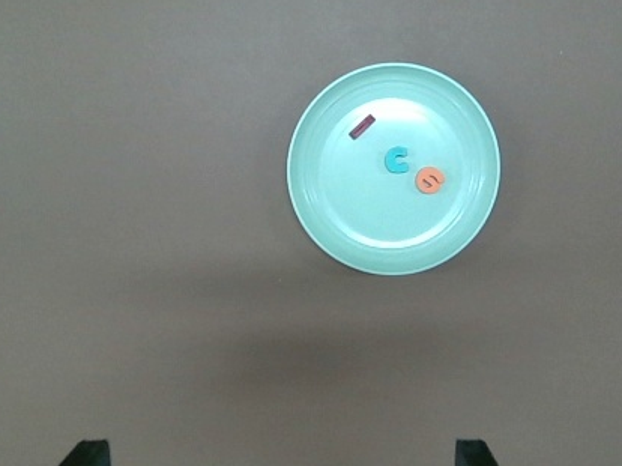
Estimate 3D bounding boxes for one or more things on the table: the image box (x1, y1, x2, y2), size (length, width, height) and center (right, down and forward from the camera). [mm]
- blue plate: [287, 63, 500, 275], [192, 192, 21], [77, -58, 551] mm

